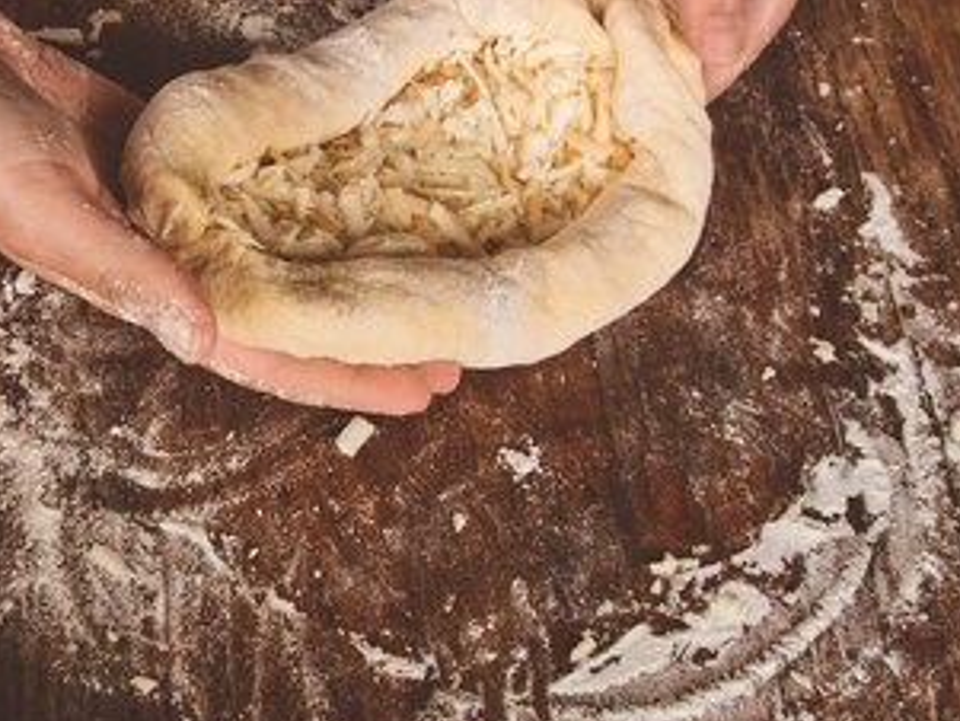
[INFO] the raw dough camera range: 85 cm.
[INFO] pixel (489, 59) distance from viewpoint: 87 cm.
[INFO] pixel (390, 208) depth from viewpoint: 83 cm.
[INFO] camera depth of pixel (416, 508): 78 cm.
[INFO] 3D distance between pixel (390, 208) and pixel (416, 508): 10 cm.
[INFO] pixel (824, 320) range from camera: 85 cm.
